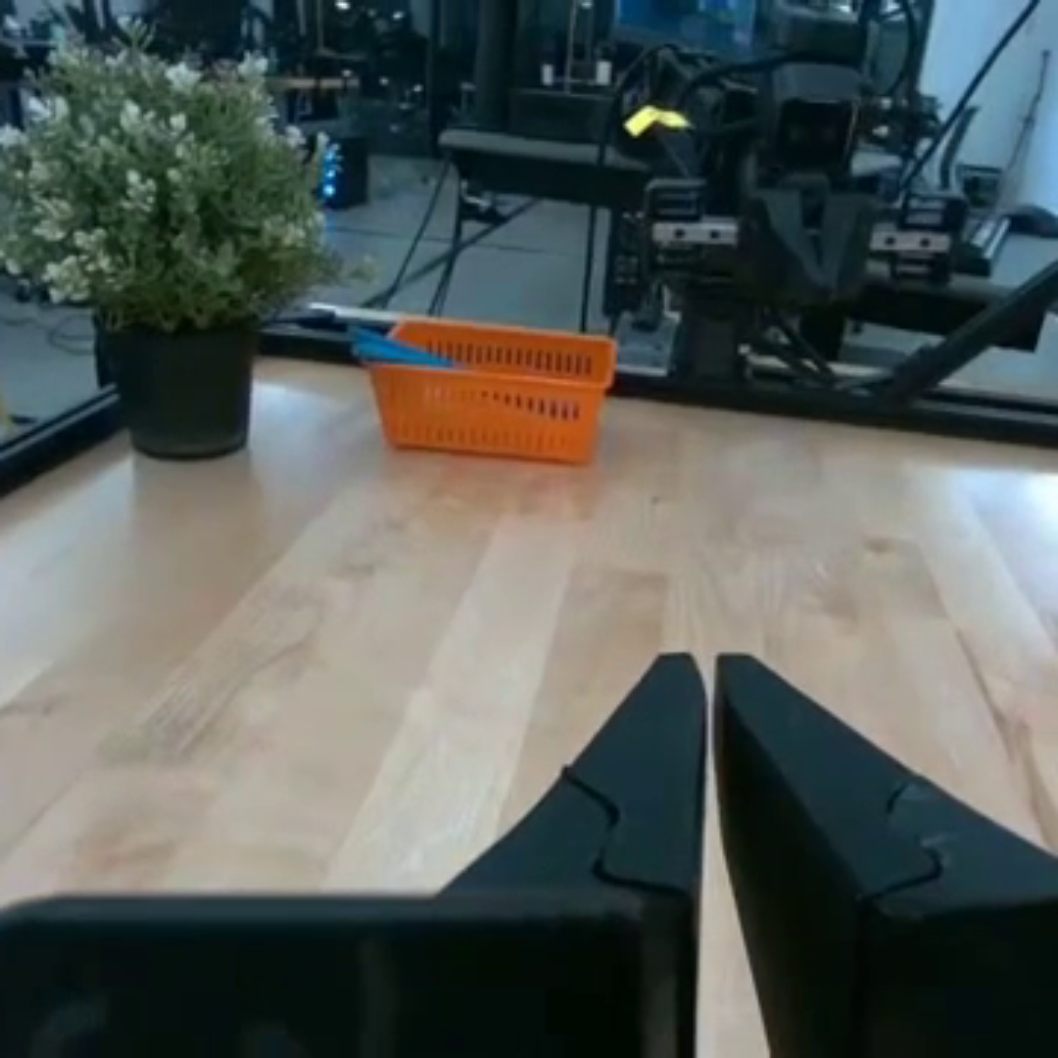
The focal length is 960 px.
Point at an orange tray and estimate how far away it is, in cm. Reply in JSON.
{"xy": [504, 407], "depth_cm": 58.5}
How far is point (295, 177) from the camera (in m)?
0.514
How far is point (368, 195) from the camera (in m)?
4.956
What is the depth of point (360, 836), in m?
0.305
